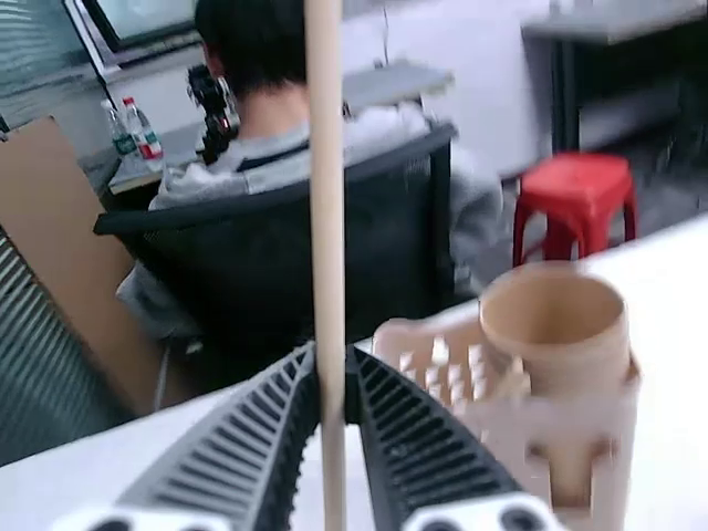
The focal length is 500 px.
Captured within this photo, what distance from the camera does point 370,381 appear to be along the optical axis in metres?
0.110

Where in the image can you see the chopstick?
[323,188]

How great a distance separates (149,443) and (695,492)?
430 mm

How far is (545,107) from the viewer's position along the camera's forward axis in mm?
2124

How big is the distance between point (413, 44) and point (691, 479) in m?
1.858

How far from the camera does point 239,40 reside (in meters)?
0.663

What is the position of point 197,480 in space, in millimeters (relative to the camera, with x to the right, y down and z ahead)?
(-23, 36, 82)

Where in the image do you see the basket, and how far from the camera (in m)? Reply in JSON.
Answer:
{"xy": [520, 433], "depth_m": 0.272}

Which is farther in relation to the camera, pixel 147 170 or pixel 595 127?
pixel 595 127

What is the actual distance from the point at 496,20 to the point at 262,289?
66.92 inches

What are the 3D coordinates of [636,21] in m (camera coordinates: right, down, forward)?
(0.933, -0.753, 1.595)

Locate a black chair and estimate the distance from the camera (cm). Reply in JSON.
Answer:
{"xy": [278, 254], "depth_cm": 66.5}

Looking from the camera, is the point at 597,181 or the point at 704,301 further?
the point at 597,181

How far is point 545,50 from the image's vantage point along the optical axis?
2003 millimetres

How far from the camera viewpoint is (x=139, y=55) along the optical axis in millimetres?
1833

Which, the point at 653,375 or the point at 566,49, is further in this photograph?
the point at 566,49

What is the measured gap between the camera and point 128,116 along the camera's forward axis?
63.94 inches

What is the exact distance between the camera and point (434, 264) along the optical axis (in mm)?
754

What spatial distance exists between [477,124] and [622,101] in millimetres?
584

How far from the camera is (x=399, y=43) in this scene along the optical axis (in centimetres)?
191.1
